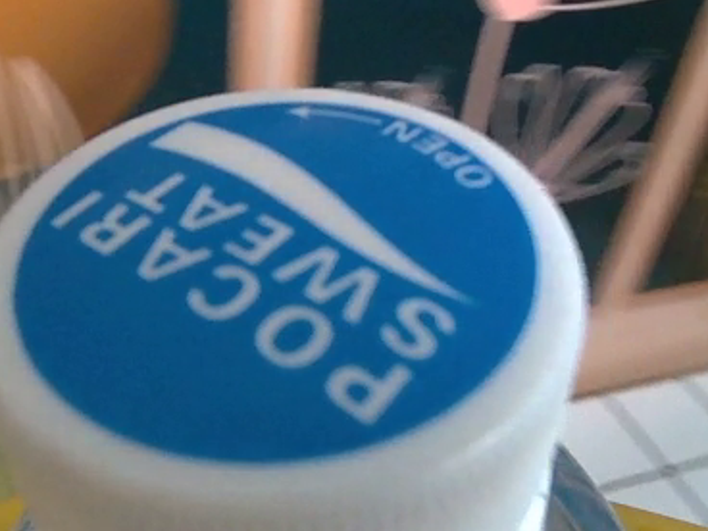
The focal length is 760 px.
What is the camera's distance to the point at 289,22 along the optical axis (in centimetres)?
43.7

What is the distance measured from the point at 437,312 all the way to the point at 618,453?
0.732 meters

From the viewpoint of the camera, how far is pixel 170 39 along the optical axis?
416mm

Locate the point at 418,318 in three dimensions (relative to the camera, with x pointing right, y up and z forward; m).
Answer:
(0.005, -0.004, 0.061)

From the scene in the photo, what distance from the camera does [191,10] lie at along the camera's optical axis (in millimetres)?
410

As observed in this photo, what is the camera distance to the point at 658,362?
2.681ft

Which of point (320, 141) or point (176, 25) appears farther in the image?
point (176, 25)

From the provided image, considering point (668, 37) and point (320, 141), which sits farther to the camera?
point (668, 37)

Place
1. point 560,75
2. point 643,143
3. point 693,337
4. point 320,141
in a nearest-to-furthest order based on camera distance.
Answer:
point 320,141
point 560,75
point 643,143
point 693,337

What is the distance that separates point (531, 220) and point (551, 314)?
0.011 m

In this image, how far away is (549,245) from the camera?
0.222 ft

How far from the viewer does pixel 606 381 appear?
2.606 feet

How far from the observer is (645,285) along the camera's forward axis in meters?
0.735

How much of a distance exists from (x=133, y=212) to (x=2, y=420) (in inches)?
0.85

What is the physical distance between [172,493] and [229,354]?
0.012 meters

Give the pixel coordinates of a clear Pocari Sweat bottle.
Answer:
[272,374]

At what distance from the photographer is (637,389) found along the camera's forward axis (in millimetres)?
802

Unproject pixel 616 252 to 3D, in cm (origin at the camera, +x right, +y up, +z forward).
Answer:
(23.0, 1.1, 68.7)
